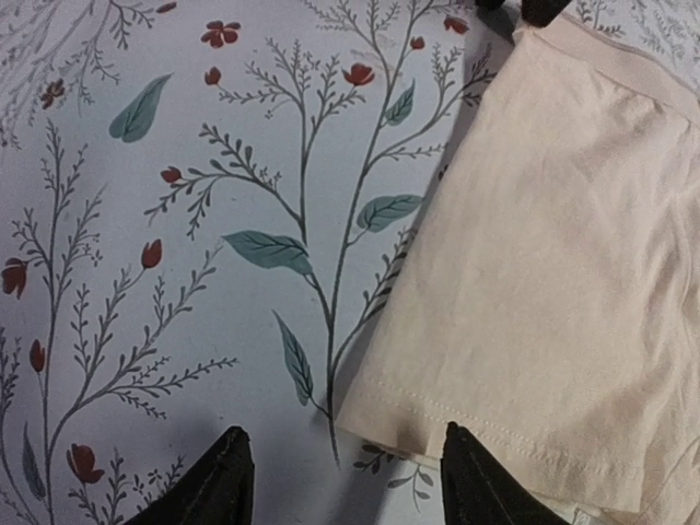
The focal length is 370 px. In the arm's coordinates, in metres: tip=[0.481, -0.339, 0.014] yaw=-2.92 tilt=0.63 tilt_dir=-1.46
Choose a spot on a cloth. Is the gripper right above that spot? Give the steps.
Cloth: pixel (538, 327)
Where the gripper would land: (345, 434)
Offset right in the picture: about 0.067 m
Offset up in the picture: about 0.030 m
Picture right, in the arm's axes = (cos(yaw), sin(yaw)) = (cos(-2.92), sin(-2.92)) = (-0.976, -0.220)
Picture up, in the arm's axes = (-sin(yaw), cos(yaw)) = (0.220, -0.976)
Move = offset right * picture right + offset up * picture up = 0.067 * (-0.976, -0.220) + 0.030 * (0.220, -0.976) = (-0.059, -0.044) m
New position = tip + move = (0.481, -0.339) + (-0.059, -0.044) = (0.422, -0.383) m
Length of the move = sqrt((-0.059)^2 + (-0.044)^2) = 0.074 m
Lined up (within 0.02 m)? 0.074 >= 0.02, so no
